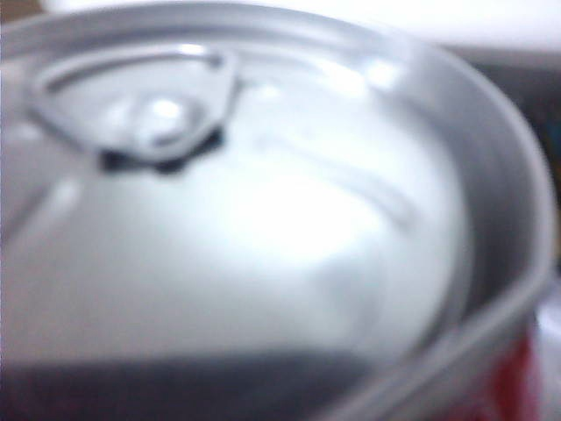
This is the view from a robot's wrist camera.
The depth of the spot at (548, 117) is 0.528 metres.
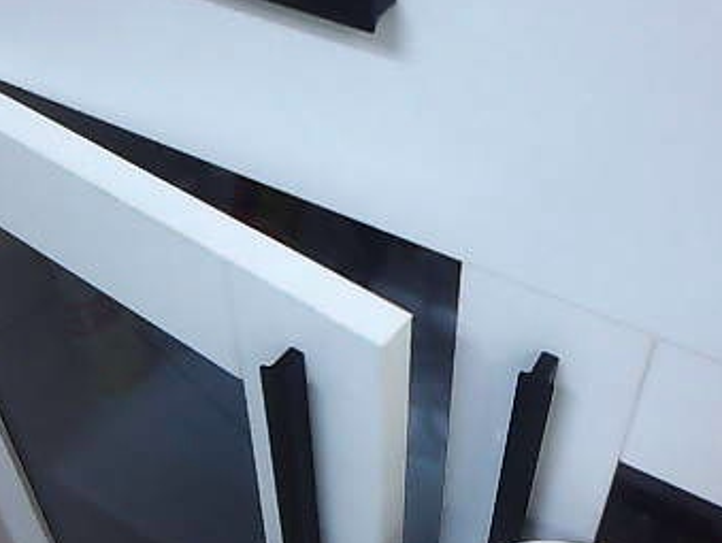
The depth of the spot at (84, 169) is 0.385 metres.
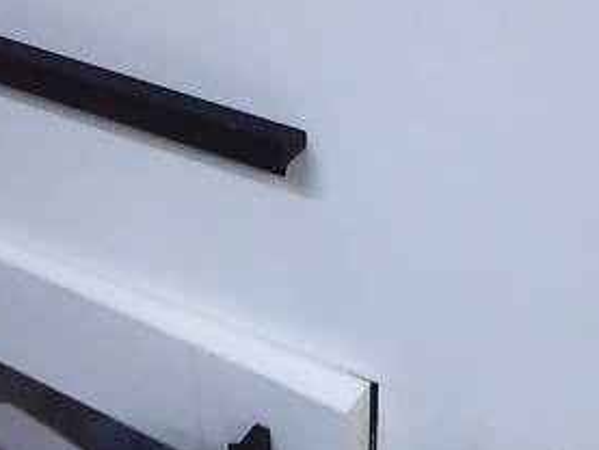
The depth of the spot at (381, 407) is 0.360 metres.
